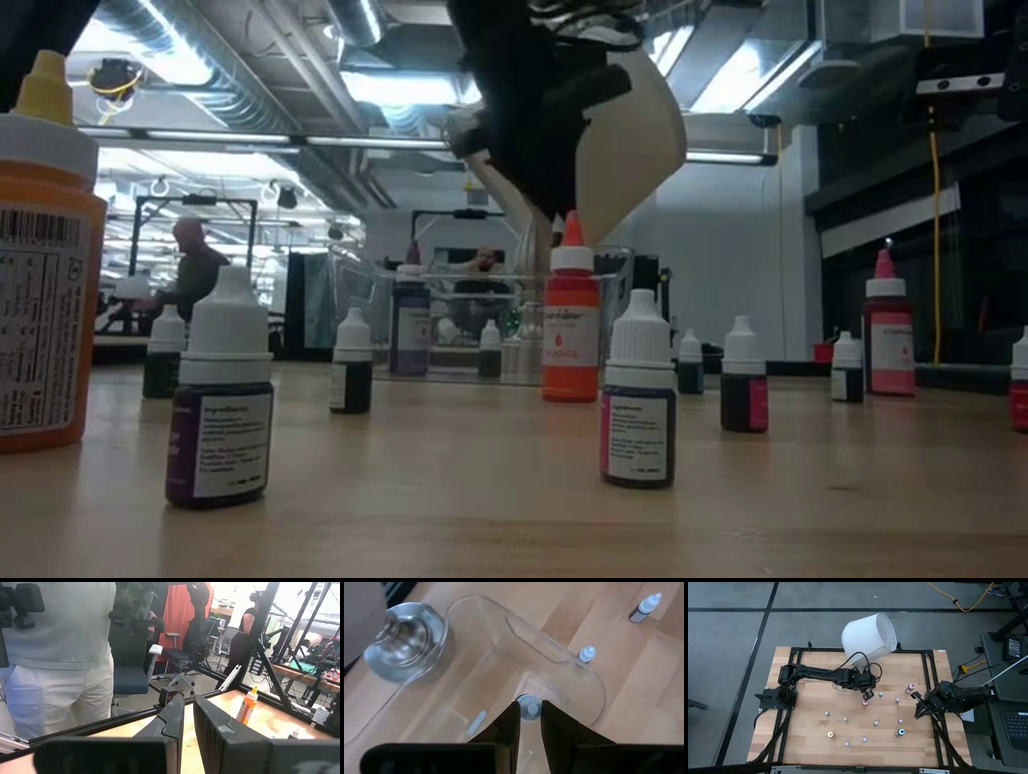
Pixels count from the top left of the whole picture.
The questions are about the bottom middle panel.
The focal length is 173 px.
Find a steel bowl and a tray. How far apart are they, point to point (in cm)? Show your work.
Steel bowl: pixel (404, 638), depth ≈ 23.4 cm
Tray: pixel (557, 651), depth ≈ 26.4 cm
Gap across the image ≈ 21.6 cm
Depth gap = 26.4 - 23.4 = 3.0 cm
Distance = sqrt(gap across the image^2 + depth gap^2) = sqrt(21.6^2 + 3.0^2) = 21.8 cm
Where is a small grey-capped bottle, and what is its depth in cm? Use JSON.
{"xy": [529, 708], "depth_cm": 10.2}
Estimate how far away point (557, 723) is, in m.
0.075
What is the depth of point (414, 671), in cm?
25.2
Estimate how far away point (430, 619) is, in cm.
26.2
